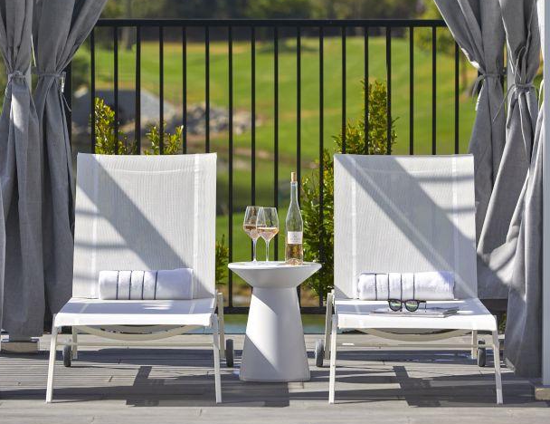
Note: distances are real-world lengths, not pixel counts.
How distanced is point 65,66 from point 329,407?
2557 mm

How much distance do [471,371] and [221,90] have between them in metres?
25.8

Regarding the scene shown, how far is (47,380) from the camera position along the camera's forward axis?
6.21 m

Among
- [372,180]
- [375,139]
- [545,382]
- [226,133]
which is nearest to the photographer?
[545,382]

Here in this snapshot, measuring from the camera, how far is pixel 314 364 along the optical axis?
7.04 meters

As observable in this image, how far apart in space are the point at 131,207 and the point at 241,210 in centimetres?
2607

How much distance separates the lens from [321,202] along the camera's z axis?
28.0 feet

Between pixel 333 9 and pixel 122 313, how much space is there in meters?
26.6

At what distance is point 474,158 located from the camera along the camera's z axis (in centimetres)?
759

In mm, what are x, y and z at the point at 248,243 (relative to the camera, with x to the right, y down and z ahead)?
(-529, 619, 34661)

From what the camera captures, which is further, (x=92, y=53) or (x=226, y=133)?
(x=226, y=133)

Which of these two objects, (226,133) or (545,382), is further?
(226,133)

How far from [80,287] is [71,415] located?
1335 millimetres

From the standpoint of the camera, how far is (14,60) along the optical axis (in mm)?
7217

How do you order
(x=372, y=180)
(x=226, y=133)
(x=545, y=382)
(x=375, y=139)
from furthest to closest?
(x=226, y=133), (x=375, y=139), (x=372, y=180), (x=545, y=382)

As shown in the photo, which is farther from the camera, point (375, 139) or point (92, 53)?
point (375, 139)

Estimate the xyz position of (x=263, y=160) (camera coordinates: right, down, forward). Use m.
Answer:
(-0.20, -0.92, 31.61)

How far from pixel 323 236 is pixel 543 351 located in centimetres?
378

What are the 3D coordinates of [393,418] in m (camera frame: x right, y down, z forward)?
(0.37, 0.64, 5.42)

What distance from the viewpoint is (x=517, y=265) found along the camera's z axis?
6375mm

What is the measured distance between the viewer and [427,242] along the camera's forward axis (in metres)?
6.90

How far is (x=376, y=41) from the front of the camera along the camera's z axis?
31.0 meters

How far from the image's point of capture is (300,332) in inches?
252
